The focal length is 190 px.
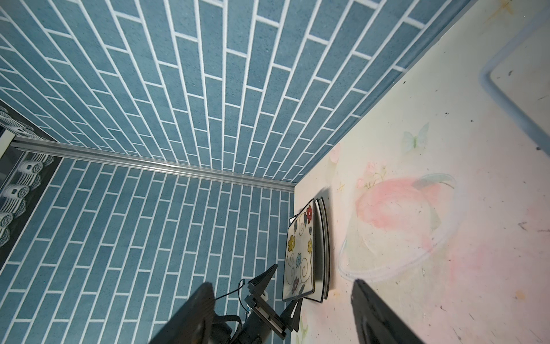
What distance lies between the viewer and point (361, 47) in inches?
12.54

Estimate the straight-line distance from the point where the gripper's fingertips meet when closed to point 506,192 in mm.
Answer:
237

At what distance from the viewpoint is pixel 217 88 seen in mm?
410

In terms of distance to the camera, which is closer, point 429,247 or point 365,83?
point 429,247

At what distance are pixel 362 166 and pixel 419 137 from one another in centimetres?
12.4

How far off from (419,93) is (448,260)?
0.220 m

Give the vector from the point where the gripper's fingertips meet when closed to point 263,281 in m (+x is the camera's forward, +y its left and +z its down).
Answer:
(0.322, 0.035, 0.153)

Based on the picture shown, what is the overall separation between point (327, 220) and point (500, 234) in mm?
305

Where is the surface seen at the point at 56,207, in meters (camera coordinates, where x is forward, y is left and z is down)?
(0.615, 0.711, 0.080)

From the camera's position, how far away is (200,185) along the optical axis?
2.490ft

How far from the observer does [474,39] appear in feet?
0.754

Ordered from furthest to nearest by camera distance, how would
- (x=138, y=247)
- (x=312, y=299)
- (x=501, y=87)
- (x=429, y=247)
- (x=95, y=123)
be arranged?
1. (x=138, y=247)
2. (x=95, y=123)
3. (x=312, y=299)
4. (x=429, y=247)
5. (x=501, y=87)

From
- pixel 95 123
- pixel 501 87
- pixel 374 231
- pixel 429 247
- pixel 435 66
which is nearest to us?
pixel 501 87

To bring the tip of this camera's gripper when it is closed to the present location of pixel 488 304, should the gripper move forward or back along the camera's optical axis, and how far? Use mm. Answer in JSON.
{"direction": "forward", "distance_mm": 89}

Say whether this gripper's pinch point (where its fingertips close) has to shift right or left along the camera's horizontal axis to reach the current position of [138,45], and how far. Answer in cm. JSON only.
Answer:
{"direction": "left", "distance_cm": 24.3}

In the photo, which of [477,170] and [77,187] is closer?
[477,170]

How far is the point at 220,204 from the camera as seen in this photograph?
2.473 feet

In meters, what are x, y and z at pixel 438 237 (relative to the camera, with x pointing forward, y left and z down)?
(0.236, -0.193, 0.065)

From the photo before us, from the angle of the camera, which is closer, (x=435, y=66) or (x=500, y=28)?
(x=500, y=28)

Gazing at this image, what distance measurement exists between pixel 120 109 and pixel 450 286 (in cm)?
70.6

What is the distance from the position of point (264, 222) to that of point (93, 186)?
604 mm

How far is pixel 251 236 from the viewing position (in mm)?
743

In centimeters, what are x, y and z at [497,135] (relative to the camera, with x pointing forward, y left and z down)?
(19.6, -22.0, -4.3)

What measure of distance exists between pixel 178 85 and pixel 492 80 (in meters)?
0.492

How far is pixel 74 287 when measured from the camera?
56.0cm

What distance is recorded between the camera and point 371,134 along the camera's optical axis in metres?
0.385

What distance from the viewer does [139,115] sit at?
50.5 centimetres
